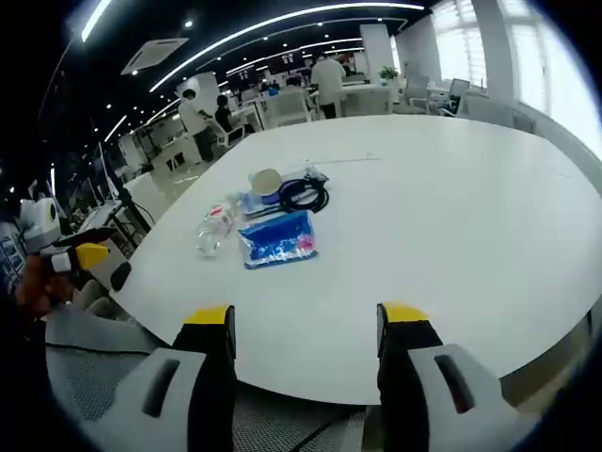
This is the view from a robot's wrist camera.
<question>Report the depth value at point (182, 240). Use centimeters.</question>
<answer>The depth is 44.9 cm.</answer>
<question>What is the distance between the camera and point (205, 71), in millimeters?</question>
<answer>Somewhere near 3723 mm.</answer>
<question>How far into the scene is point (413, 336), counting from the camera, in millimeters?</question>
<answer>Somewhere near 64 mm.</answer>
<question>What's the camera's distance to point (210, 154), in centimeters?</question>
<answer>Around 346.3 cm.</answer>
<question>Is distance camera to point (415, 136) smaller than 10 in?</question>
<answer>No</answer>
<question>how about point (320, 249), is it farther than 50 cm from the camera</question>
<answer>No</answer>
